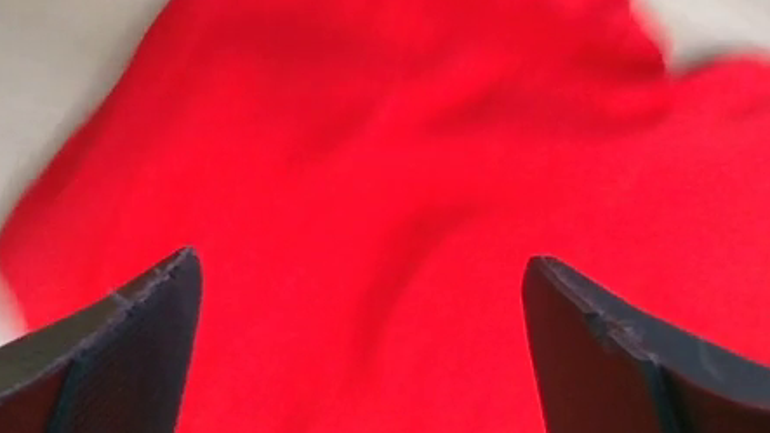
> Determine whether the gripper is lined up with the red cloth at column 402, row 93 to a tolerance of 32 mm.
A. Yes B. No
B
> How much does the wrist need to advance for the fingertips to be even with the red cloth?
A. 132 mm B. 82 mm
A
